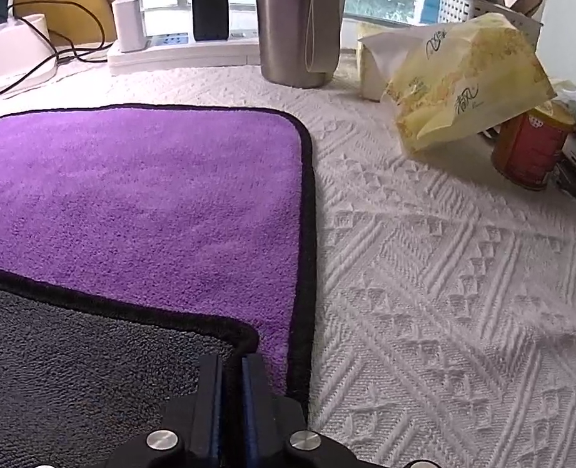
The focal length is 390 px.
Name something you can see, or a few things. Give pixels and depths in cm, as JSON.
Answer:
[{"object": "white textured table cover", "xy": [485, 324], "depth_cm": 16.2}, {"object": "steel tumbler", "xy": [301, 5], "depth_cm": 28.8}]

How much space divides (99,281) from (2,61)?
392mm

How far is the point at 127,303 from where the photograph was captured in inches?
5.80

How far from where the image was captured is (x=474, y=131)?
22.7cm

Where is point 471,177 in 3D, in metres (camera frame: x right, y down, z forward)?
(0.135, -0.042, 0.257)

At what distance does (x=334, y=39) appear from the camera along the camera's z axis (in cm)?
30.3

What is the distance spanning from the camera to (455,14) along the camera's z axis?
1.120ft

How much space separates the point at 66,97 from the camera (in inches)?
12.47

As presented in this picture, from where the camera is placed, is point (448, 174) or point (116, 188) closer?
point (116, 188)

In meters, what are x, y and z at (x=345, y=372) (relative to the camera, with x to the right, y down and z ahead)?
(0.023, 0.053, 0.142)

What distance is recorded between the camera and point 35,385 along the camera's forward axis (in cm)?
11.0

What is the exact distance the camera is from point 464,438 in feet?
0.402

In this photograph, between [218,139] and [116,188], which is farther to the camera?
[218,139]

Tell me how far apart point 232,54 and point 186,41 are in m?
0.054

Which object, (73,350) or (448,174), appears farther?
(448,174)

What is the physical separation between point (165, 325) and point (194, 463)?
80mm

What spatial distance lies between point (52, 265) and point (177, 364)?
0.086 metres

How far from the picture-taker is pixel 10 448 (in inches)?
3.47
